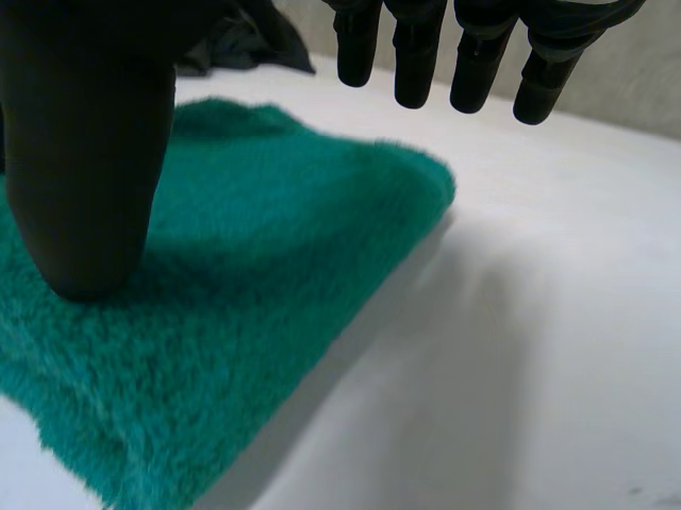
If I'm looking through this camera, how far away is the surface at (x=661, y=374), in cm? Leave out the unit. 16.8
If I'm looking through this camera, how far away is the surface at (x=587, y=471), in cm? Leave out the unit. 13.2
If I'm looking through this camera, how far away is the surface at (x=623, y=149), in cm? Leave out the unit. 44.1
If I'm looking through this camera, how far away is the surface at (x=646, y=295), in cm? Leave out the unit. 21.2
